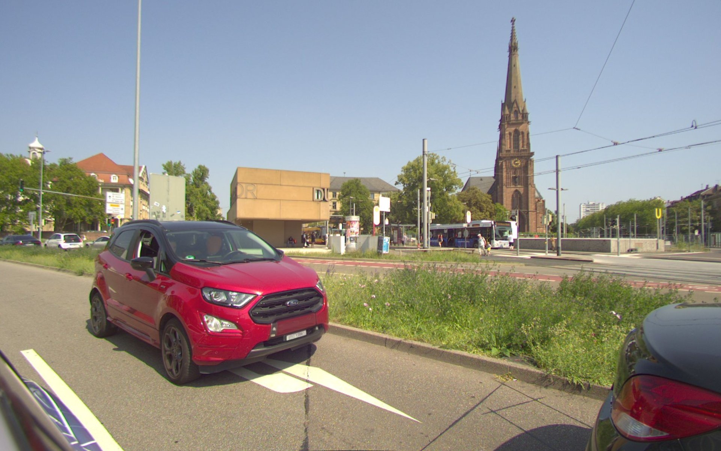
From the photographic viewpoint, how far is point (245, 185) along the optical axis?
3543cm

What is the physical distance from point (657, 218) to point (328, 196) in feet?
112

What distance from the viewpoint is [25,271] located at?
50.9 ft

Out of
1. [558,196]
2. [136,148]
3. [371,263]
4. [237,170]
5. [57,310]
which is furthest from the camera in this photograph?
[237,170]

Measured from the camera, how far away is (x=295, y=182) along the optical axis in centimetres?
3714

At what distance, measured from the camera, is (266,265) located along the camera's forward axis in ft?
13.4

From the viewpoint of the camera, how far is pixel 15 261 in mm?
19023

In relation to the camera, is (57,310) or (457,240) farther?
(457,240)

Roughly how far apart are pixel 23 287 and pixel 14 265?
35.5ft

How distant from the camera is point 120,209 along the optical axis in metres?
42.8

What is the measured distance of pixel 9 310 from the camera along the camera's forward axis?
7.33 metres

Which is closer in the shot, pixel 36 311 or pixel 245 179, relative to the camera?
pixel 36 311

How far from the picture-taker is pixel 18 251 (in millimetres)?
22479

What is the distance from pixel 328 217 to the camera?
38.2 m

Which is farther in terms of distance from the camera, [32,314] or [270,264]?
[32,314]

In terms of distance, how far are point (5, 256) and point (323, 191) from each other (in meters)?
24.5

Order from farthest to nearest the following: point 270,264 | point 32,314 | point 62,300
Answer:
point 62,300 → point 32,314 → point 270,264

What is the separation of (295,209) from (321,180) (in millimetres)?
3981

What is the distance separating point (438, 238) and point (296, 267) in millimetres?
43683

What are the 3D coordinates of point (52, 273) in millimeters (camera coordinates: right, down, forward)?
(-11691, 1856, 14485)

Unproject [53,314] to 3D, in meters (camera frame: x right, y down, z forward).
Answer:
(-5.49, 1.59, 6.83)

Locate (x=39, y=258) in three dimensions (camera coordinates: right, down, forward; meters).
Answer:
(-14.70, 1.55, 17.47)

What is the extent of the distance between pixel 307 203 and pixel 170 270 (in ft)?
111
